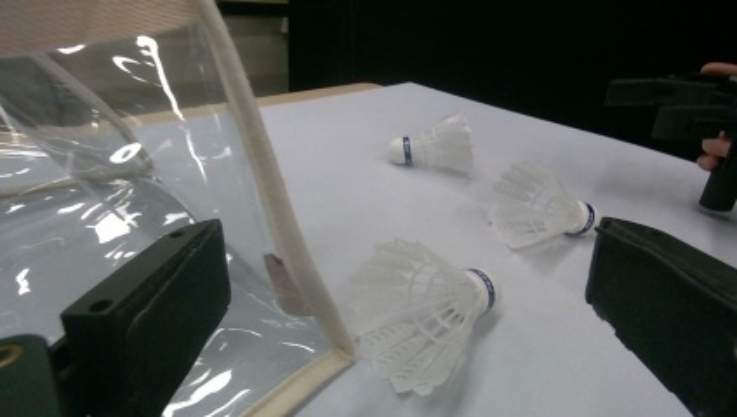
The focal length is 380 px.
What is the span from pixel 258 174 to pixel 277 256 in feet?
0.12

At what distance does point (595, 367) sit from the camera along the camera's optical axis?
0.19 metres

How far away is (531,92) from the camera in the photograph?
2.674 feet

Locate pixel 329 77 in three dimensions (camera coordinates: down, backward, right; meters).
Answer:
(-0.442, -1.268, -0.134)

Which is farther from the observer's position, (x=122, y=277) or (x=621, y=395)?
(x=621, y=395)

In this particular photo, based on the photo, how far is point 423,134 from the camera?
36.1 centimetres

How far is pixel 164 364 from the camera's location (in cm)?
6.3

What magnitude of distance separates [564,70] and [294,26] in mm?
923

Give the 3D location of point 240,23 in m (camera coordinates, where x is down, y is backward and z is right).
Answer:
(-0.595, -1.204, -0.413)

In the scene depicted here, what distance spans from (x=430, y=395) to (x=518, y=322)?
73mm

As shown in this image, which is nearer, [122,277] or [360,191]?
[122,277]

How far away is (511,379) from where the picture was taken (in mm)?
179

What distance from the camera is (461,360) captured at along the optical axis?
18.5 cm

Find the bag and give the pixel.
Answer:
[131,200]

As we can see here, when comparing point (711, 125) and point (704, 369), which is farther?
point (711, 125)

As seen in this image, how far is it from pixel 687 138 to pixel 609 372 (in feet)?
0.63

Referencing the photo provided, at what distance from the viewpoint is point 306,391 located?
157 mm

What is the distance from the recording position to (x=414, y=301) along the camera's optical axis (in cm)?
21.1
